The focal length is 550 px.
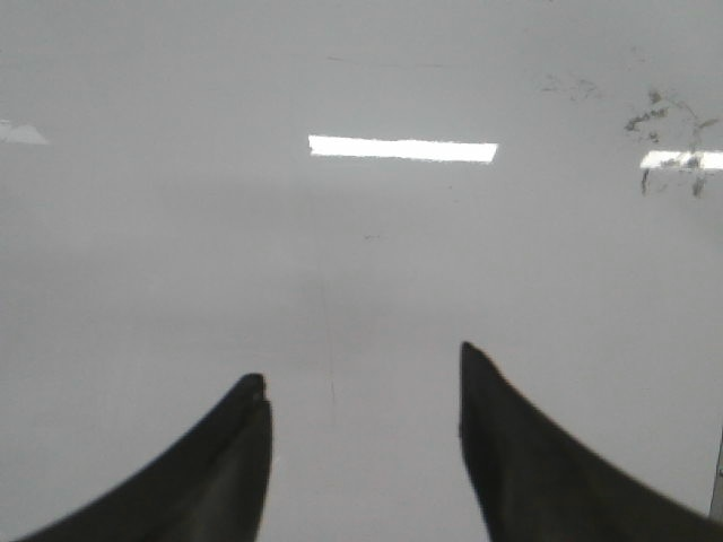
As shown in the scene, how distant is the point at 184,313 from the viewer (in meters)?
0.335

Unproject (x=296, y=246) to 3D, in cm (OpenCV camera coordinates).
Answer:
(-3.6, -0.7, 32.9)

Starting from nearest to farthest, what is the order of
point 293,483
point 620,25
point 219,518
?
point 219,518
point 620,25
point 293,483

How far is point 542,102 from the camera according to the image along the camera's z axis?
31.8cm

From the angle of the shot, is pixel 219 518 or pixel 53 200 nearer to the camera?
pixel 219 518

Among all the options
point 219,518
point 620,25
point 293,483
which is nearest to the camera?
point 219,518

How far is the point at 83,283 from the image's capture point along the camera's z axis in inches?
13.08

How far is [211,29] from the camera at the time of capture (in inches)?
12.22

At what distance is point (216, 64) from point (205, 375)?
18.3cm

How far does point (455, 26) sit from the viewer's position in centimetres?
31.1

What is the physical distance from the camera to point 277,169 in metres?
0.322

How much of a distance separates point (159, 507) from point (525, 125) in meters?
0.299

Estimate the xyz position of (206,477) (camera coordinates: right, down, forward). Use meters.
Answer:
(-0.021, 0.030, 0.076)

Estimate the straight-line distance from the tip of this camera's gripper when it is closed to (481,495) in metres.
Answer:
0.027

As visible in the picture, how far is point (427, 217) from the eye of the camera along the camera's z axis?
1.073 feet

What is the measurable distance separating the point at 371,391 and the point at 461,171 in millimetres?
144

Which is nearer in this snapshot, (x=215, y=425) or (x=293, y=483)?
(x=215, y=425)

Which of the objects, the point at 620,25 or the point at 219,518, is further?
the point at 620,25

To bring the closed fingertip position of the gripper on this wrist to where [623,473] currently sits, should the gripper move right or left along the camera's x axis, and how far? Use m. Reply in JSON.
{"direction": "right", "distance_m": 0.033}

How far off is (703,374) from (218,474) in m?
0.354

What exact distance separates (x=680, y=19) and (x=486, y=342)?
0.698 ft

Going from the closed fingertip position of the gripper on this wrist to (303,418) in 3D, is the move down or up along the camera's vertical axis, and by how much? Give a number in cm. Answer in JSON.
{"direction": "down", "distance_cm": 6.8}

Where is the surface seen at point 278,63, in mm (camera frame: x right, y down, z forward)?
(-45, -109, 313)

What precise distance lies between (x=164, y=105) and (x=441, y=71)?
0.516 ft

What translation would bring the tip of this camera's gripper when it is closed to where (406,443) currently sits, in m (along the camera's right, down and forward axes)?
(0.027, 0.084, 0.233)

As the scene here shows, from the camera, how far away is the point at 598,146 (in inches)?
12.71

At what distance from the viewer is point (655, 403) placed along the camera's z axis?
13.64 inches
